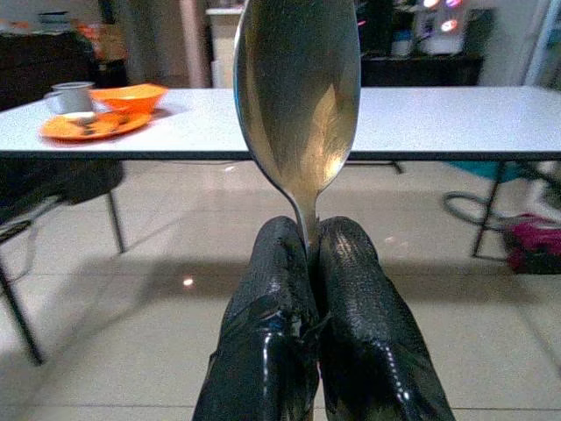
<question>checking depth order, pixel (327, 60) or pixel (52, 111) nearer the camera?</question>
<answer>pixel (327, 60)</answer>
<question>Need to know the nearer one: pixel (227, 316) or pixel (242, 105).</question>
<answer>pixel (227, 316)</answer>
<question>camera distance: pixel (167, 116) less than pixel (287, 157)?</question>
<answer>Nope</answer>
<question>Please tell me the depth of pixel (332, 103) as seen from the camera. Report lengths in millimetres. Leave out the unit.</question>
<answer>108</answer>
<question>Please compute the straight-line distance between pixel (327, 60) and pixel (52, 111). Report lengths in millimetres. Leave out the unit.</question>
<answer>1048</answer>
